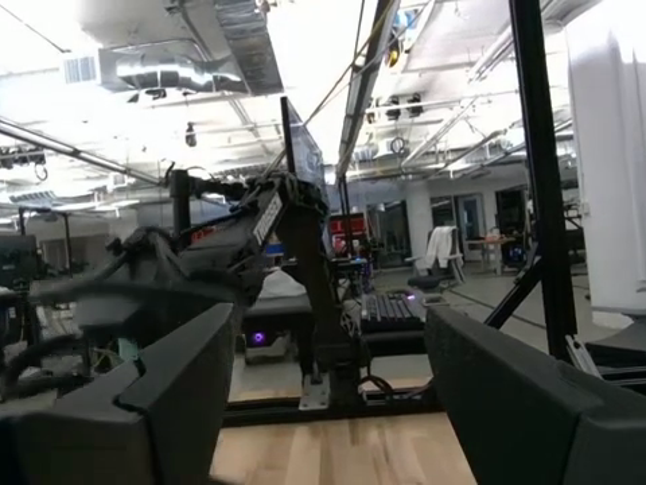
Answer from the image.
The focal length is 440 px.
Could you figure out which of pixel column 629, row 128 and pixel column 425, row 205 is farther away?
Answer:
Pixel column 425, row 205.
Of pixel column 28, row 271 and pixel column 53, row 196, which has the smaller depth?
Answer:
Pixel column 28, row 271.
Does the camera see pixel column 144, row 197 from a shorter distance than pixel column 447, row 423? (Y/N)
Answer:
N.
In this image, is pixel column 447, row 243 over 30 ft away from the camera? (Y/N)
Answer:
N.
